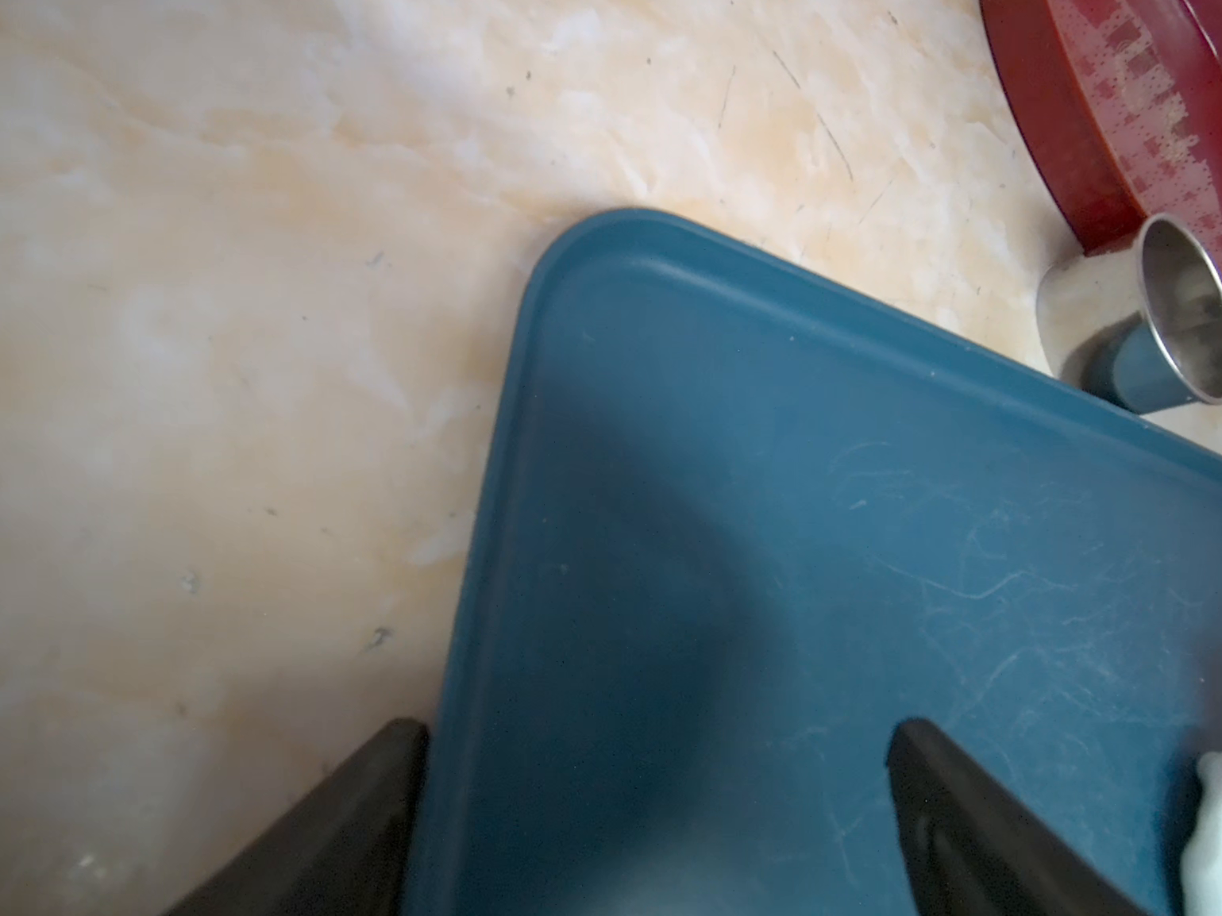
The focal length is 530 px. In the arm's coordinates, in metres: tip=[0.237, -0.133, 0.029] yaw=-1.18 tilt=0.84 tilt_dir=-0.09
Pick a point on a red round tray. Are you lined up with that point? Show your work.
Red round tray: at (1157, 106)
Where the gripper would land if it went straight down: (619, 732)
Error right in the picture ≈ 0.327 m
Error up in the picture ≈ 0.282 m
Picture right, in the arm's axes = (cos(yaw), sin(yaw)) = (cos(-1.18), sin(-1.18)) = (0.381, -0.925)
Picture up, in the arm's axes = (-sin(yaw), cos(yaw)) = (0.925, 0.381)
Move = error right · picture right + error up · picture up = 0.327 · (0.381, -0.925) + 0.282 · (0.925, 0.381) = (0.385, -0.195) m
New position = tip + move = (0.237, -0.133) + (0.385, -0.195) = (0.622, -0.328) m
Length of the move = √(0.385² + (-0.195)²) = 0.432 m
Lined up (within 0.02 m)? 0.432 ≥ 0.02, so no
